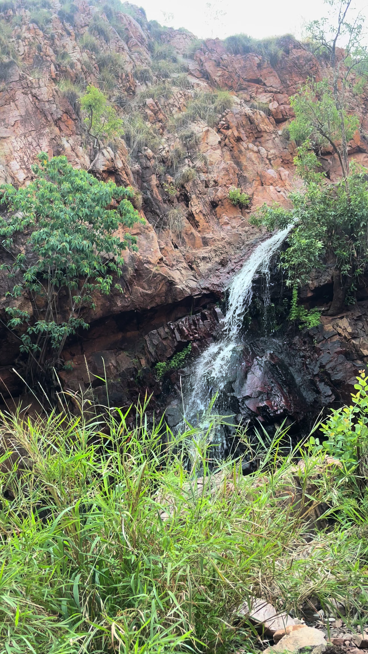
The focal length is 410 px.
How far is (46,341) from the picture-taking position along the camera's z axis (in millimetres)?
9650

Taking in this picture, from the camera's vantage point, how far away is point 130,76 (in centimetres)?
1781

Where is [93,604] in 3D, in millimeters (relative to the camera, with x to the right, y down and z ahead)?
(-356, 1094, 1660)

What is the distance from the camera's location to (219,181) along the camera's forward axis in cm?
1420

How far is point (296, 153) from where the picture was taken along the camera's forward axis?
53.3 feet

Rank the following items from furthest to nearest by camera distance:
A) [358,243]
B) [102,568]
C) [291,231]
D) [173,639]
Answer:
1. [291,231]
2. [358,243]
3. [102,568]
4. [173,639]

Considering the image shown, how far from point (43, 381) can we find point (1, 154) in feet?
19.9

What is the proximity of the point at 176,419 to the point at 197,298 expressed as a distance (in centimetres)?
377

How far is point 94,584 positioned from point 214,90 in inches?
819

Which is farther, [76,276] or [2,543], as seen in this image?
[76,276]

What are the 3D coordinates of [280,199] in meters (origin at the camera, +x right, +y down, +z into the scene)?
(3.44, -4.53, 14.63)

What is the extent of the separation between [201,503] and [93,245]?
8.25 metres

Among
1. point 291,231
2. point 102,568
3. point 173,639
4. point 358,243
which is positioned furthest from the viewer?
point 291,231

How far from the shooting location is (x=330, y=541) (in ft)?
7.25

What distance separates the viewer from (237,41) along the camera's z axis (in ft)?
71.1

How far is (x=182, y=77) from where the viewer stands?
61.3ft

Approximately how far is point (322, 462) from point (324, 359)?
5671mm

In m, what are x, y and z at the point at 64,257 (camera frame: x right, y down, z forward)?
(-2.57, -1.50, 8.97)

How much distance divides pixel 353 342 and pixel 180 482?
771cm

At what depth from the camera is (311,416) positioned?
325 inches

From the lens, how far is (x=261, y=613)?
6.70ft

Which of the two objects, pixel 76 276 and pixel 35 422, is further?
pixel 76 276
